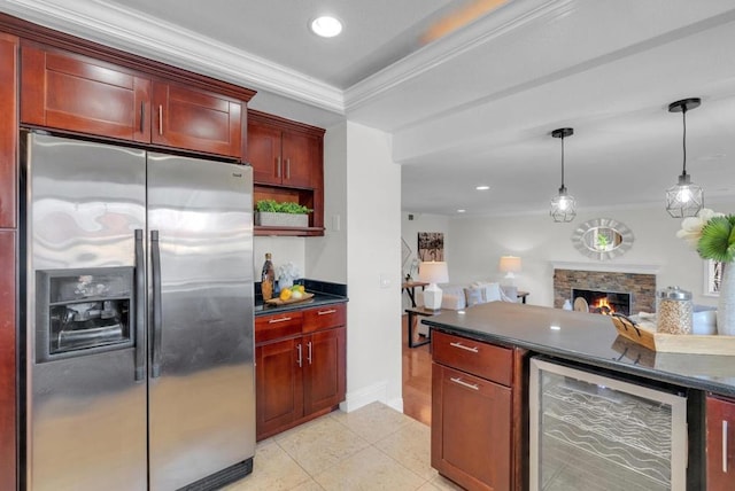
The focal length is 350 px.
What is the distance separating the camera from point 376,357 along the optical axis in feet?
10.1

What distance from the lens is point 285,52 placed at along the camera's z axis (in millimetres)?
2064

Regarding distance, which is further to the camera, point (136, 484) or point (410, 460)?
point (410, 460)

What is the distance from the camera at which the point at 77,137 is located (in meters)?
1.68

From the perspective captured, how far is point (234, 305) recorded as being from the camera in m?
2.05

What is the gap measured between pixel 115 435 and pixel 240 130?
5.77ft

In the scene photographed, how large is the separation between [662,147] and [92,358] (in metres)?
4.31

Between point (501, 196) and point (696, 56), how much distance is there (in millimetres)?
4477

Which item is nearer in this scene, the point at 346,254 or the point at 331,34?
the point at 331,34

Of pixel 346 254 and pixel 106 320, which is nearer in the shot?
pixel 106 320

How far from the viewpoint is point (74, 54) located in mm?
1655

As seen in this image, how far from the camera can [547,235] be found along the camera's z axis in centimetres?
793

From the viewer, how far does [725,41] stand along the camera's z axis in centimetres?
155

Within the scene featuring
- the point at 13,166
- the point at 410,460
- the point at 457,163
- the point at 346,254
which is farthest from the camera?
the point at 457,163

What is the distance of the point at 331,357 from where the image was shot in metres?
2.77

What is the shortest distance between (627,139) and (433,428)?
2694mm

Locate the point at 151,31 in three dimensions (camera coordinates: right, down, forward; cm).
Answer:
(-110, -109, 177)

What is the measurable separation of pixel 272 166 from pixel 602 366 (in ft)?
8.04

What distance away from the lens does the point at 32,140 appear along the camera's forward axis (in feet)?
4.93

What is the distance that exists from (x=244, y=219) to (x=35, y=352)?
43.1 inches

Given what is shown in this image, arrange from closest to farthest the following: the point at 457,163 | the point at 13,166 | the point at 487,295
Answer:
the point at 13,166 → the point at 457,163 → the point at 487,295

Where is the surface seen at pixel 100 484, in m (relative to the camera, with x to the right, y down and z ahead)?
(-1.26, 1.13, 1.65)

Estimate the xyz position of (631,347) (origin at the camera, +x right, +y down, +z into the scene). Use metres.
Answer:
(1.16, 0.45, 1.54)
